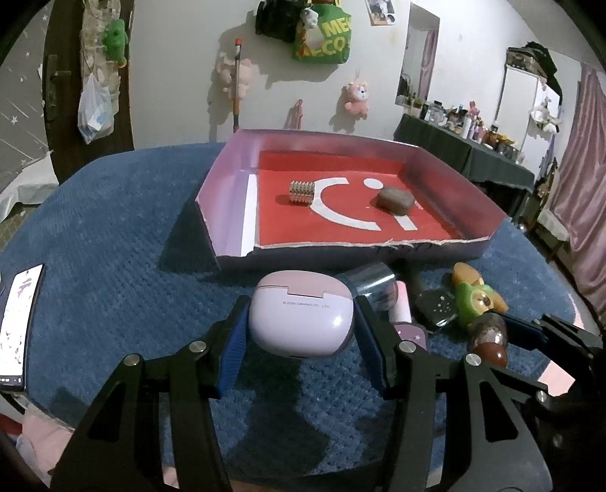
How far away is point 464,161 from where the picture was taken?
0.98 m

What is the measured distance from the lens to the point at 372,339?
3.23 inches

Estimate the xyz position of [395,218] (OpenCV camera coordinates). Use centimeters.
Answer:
(12.2, -3.0, 28.2)

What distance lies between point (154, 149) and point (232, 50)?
1.00m

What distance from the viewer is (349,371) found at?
0.13 m

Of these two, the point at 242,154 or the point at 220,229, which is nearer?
the point at 220,229

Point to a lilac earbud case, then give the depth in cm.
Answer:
[299,322], 9.8 cm

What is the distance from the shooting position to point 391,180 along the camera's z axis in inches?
14.46

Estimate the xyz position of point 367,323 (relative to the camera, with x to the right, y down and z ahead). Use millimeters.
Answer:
(28, 34, 92)

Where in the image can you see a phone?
(19, 322)

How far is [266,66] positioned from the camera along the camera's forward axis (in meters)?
1.05

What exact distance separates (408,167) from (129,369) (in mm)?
449

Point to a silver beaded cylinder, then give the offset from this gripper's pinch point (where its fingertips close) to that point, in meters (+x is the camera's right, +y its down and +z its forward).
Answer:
(302, 192), offset (0.002, -0.094, 0.143)

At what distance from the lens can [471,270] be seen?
0.20m

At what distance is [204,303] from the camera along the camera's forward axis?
0.536 feet

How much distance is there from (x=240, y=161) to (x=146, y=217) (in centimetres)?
16.8

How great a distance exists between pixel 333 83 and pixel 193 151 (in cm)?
119.7

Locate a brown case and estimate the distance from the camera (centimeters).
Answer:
(394,199), 28.7 centimeters

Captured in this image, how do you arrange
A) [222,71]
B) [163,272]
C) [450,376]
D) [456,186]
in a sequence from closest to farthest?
[450,376] < [163,272] < [456,186] < [222,71]

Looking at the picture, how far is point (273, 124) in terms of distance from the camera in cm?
131.0

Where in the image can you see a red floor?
(284, 224)

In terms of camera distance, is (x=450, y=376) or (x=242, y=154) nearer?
(x=450, y=376)
